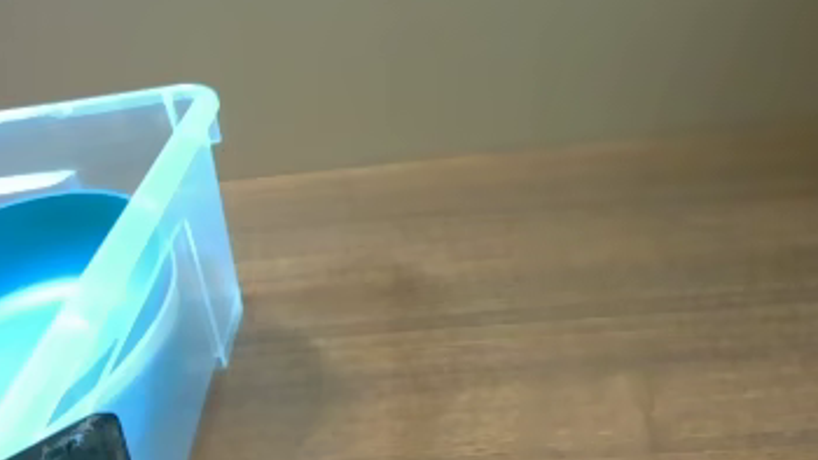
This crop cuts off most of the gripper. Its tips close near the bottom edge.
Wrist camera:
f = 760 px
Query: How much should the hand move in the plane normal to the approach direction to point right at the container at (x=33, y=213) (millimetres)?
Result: 271 to the left and 123 down
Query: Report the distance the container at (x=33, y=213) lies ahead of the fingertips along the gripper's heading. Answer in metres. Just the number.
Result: 0.302
